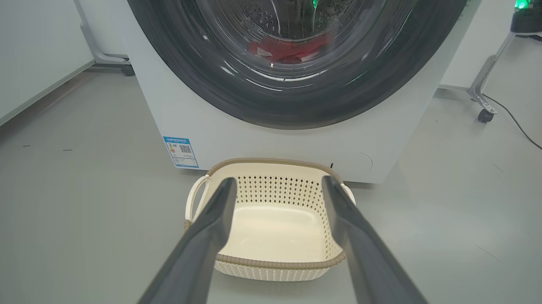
Which would the camera see as farther away: the red clothes at pixel (x=294, y=49) or the wheeled stand at pixel (x=477, y=86)? Return JSON.
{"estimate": "wheeled stand"}
Which one is closer to the lens, the spot at (x=84, y=22) or the spot at (x=433, y=73), in this image? Return JSON.
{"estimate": "spot at (x=433, y=73)"}
So how far away from us is the black-rimmed door at pixel (x=204, y=68) in this picture in inches? Round it. Return JSON.
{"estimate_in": 13}
Are the camera and the spot at (x=498, y=46) separated by more than 20 inches? Return JSON.
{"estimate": true}
If I drew a straight line from the spot at (x=448, y=6) to the wheeled stand at pixel (x=477, y=86), how long would it be in inches? Round it. Return JSON.
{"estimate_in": 36}
Which one is more in the foreground, the spot at (x=89, y=267) or the spot at (x=448, y=6)? Return JSON.
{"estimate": "spot at (x=448, y=6)"}
